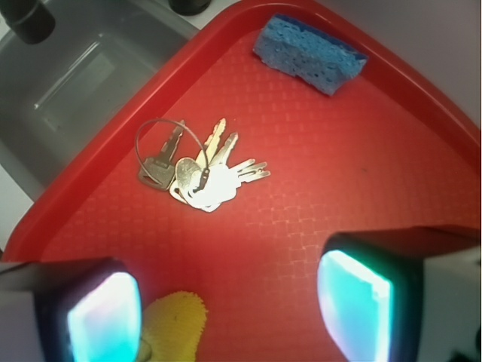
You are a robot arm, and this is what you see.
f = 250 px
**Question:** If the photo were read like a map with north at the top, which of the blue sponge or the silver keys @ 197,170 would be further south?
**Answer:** the silver keys

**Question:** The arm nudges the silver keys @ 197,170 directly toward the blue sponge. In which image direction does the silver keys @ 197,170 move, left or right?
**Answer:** right

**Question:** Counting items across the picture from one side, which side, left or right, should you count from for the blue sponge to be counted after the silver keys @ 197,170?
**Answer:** left

